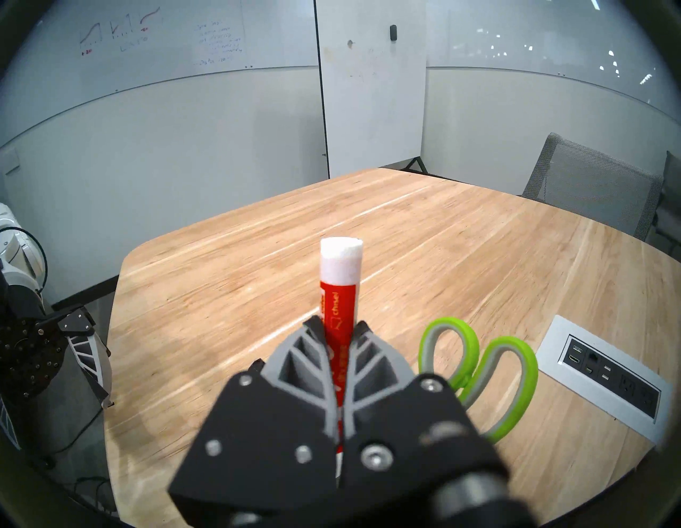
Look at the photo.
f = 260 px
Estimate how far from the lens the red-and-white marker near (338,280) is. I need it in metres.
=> Maybe 0.10 m.
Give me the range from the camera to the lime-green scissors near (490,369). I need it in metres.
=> Estimated at 0.13 m.
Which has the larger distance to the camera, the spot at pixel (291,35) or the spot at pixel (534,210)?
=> That's the spot at pixel (291,35).
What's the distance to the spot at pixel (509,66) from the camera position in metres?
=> Looks like 1.78 m.
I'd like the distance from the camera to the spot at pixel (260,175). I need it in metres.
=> I'd say 2.01 m.
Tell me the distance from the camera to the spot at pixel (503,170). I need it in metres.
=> The spot at pixel (503,170) sits about 2.17 m away.
